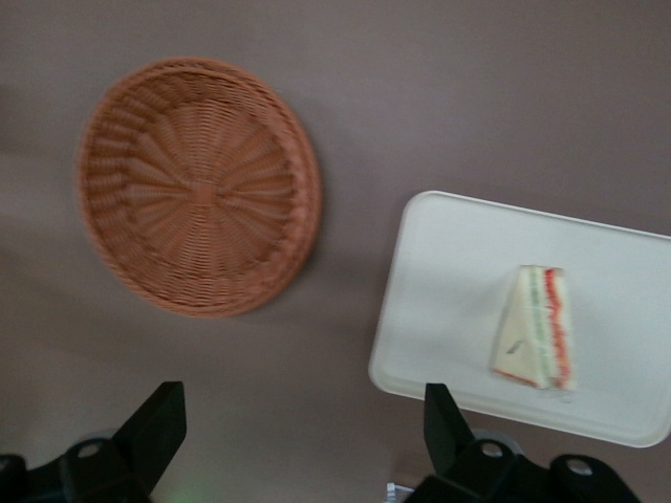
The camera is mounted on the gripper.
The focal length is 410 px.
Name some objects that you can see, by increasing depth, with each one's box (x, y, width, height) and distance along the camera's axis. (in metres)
- white plastic tray: [369, 192, 302, 255]; 0.497 m
- brown wicker basket: [79, 58, 243, 258]; 0.502 m

